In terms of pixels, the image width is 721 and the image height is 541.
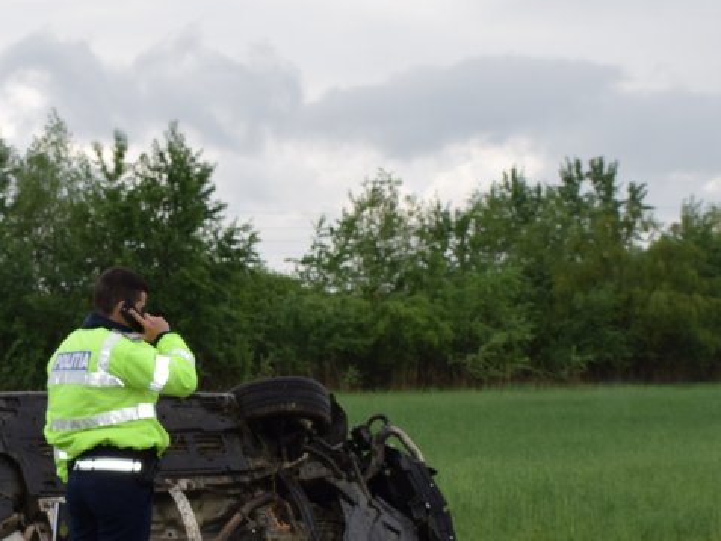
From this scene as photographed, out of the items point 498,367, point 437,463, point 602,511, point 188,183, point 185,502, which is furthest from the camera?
point 498,367

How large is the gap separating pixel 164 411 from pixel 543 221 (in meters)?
70.2

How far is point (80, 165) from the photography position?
57.4 meters

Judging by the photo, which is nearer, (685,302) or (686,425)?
(686,425)

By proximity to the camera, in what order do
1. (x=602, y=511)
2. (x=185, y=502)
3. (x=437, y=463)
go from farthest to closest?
1. (x=437, y=463)
2. (x=602, y=511)
3. (x=185, y=502)

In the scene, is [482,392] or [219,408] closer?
[219,408]

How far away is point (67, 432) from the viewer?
637 cm

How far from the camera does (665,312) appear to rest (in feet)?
232

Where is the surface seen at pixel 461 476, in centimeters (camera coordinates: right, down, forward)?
(139, 284, 2109)

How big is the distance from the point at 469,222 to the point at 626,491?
204 feet

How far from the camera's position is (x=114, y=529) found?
6.24 metres

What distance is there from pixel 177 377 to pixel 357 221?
222ft

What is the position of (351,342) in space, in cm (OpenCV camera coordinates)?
(-35, 273, 5841)

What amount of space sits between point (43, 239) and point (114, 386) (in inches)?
1788

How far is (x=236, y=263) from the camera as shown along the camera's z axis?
49882mm

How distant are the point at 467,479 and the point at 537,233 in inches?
2266

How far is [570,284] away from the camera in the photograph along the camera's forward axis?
72196 millimetres

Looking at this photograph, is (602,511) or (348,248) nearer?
(602,511)

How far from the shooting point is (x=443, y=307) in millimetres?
63617

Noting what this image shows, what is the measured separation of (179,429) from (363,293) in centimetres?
5787

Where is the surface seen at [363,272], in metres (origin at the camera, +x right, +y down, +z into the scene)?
(0.12, 0.13, 72.28)

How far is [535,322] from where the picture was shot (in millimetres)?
69570

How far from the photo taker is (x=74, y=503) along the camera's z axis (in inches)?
248
